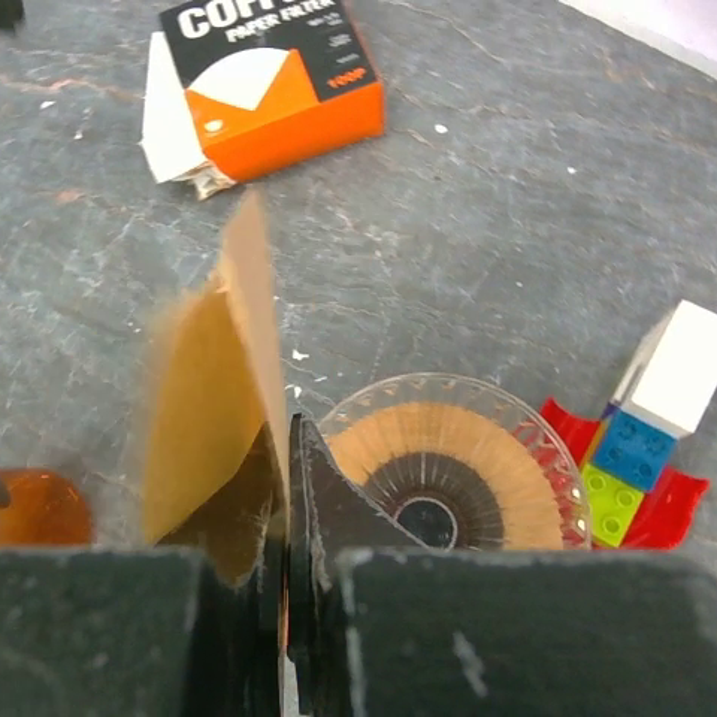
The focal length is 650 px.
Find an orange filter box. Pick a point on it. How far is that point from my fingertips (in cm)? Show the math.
Where the fingertips would meet: at (290, 433), depth ≈ 15.0 cm
Orange filter box: at (262, 81), depth ≈ 44.6 cm
Forward = object depth − fingertip depth = 44.6 − 15.0 = 29.6 cm
Right of the fingertips ≈ -2.3 cm
Down from the fingertips ≈ -21.0 cm
Straight-line distance = √(forward² + right² + down²) = √(29.6² + (-2.3)² + (-21.0)²) = 36.4 cm
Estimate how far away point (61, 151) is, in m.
0.519
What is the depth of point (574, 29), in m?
0.491
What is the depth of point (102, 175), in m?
0.507
